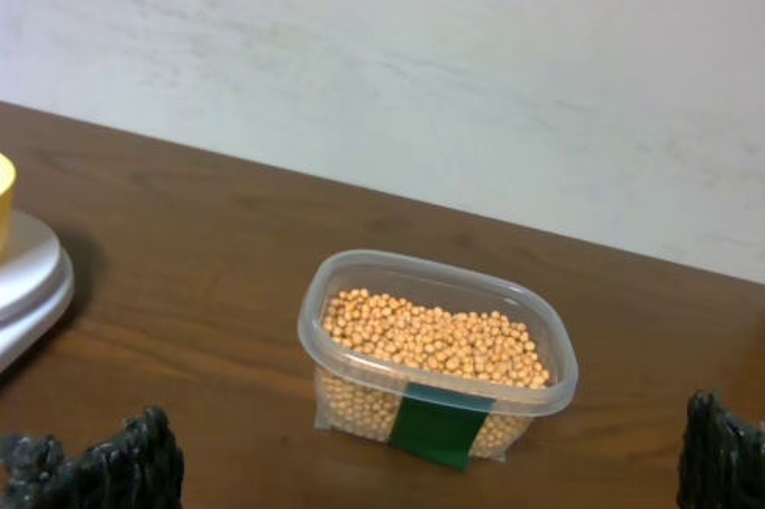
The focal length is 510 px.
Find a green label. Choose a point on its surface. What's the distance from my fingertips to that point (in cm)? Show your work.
Where the fingertips would meet: at (418, 464), depth ~ 9.5 cm
Green label: at (436, 428), depth ~ 27.7 cm
Ahead = object depth - fingertip depth = 27.7 - 9.5 = 18.2 cm
Right of the fingertips ~ 0.9 cm
Down from the fingertips ~ 4.7 cm
Straight-line distance = sqrt(ahead**2 + right**2 + down**2) = sqrt(18.2**2 + 0.9**2 + 4.7**2) = 18.8 cm
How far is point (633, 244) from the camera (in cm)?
65.4
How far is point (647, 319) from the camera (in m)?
0.495
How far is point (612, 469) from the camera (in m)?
0.319
